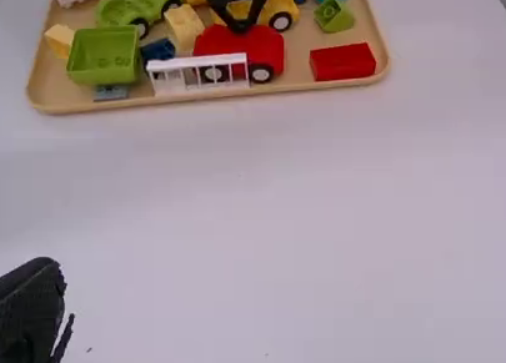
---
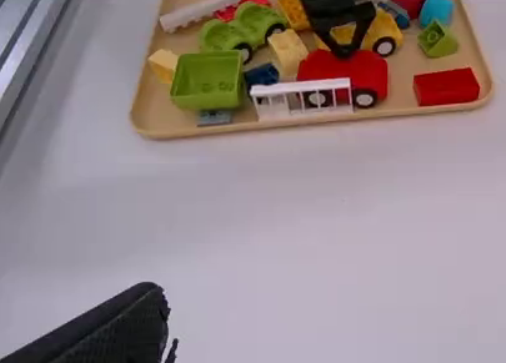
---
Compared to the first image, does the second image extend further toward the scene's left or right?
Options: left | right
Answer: left
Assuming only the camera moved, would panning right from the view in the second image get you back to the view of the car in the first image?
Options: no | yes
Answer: yes
